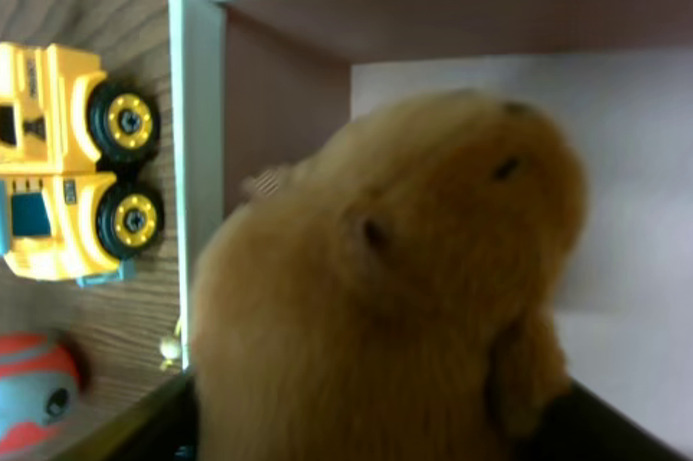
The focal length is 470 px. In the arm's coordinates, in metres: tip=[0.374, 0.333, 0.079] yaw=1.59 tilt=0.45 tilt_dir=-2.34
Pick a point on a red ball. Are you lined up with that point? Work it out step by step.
Red ball: pixel (3, 392)
Where the gripper would land: (364, 390)
Offset right in the image ≈ -0.185 m
Offset up in the image ≈ -0.054 m
Image right, in the arm's axes = (cos(yaw), sin(yaw)) = (cos(1.59), sin(1.59)) = (-0.019, 1.000)
Image up, in the arm's axes = (-sin(yaw), cos(yaw)) = (-1.000, -0.019)
Move = offset right × image right + offset up × image up = -0.185 × (-0.019, 1.000) + (-0.054) × (-1.000, -0.019) = (0.058, -0.184) m
Target = tip + move = (0.374, 0.333) + (0.058, -0.184) = (0.432, 0.149) m
Distance to move = √(0.058² + (-0.184)²) = 0.193 m
Lined up (within 0.02 m)? 0.193 ≥ 0.02, so no
